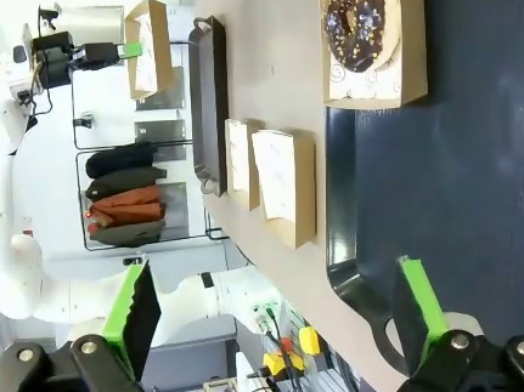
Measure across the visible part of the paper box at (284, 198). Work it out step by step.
Actual span ≈ 15.2 cm
Edges: (282, 132), (286, 243)
Apparent span = √((286 − 282)² + (243 − 132)²) = 111 px
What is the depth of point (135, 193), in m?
4.27
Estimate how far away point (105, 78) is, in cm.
433.6
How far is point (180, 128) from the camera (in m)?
4.61
